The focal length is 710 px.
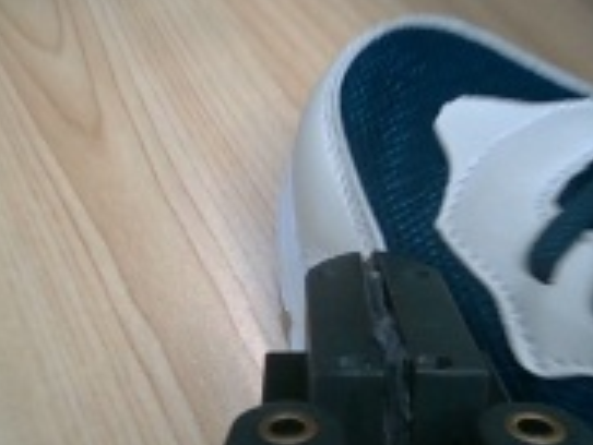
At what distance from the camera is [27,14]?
0.774 feet

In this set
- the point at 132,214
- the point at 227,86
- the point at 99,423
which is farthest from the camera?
the point at 227,86

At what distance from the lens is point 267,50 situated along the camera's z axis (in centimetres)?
22.3

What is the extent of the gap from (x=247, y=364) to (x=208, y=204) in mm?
48

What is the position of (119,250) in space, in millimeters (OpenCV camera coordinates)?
(-44, 7, 180)

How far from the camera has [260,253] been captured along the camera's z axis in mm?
178

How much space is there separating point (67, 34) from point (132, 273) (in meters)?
0.096

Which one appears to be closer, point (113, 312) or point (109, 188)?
point (113, 312)

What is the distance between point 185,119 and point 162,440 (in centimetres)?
9.5

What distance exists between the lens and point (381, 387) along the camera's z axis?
7.6cm

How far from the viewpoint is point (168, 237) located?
0.595ft

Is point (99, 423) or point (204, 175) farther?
point (204, 175)

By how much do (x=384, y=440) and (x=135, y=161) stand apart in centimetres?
13.8

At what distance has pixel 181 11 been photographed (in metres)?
0.235

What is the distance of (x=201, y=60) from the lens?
22.1 cm

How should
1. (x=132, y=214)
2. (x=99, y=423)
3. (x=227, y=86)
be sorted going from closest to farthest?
(x=99, y=423), (x=132, y=214), (x=227, y=86)

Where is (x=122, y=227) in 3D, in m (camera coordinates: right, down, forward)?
(-0.044, 0.002, 0.184)

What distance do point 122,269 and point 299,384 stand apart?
0.326 feet

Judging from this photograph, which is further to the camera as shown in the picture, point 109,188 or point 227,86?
point 227,86

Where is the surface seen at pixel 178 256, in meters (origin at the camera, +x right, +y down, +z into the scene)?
(-0.029, 0.009, 0.178)

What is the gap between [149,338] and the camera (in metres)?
0.164

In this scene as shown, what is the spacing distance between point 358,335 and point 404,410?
0.011 meters

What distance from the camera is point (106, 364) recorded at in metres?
0.161
